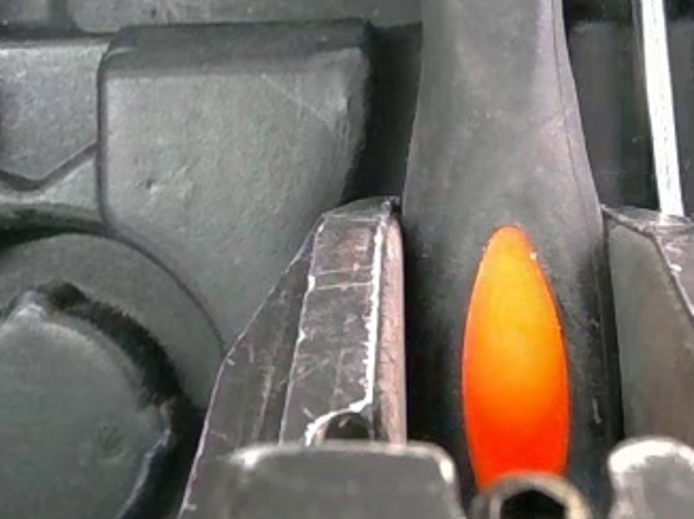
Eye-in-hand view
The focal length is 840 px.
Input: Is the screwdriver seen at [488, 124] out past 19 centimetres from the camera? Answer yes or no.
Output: No
